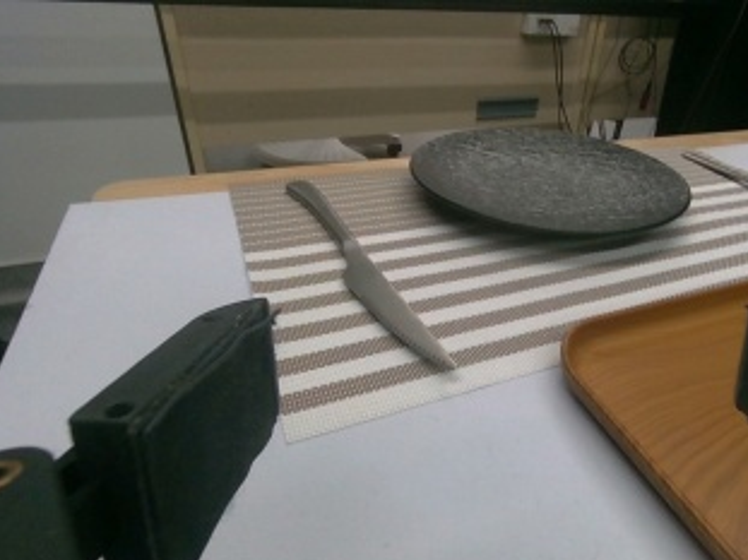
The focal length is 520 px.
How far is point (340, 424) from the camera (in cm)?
20.2
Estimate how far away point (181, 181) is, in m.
0.434
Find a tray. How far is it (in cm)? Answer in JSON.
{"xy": [648, 354], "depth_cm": 24.6}
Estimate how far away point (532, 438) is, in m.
0.202
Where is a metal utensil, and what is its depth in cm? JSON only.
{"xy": [744, 176], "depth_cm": 47.7}
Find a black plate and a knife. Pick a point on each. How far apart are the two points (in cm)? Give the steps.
Black plate: pixel (549, 181), depth ≈ 41.5 cm
Knife: pixel (364, 282), depth ≈ 28.2 cm
Offset across the image ≈ 14.9 cm
Depth offset = 41.5 - 28.2 = 13.3 cm
Total distance = sqrt(offset across the image^2 + depth offset^2) = sqrt(14.9^2 + 13.3^2) = 20.0 cm
